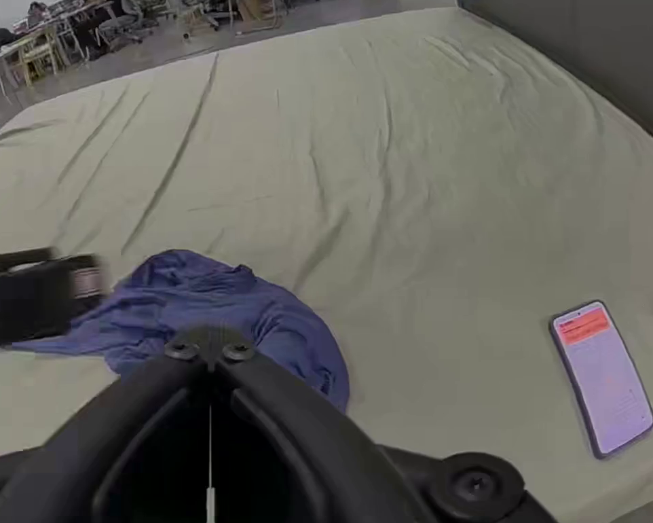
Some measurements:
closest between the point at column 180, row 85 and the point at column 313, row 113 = the point at column 313, row 113
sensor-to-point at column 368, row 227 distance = 539 mm
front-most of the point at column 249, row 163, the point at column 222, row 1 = the point at column 249, row 163
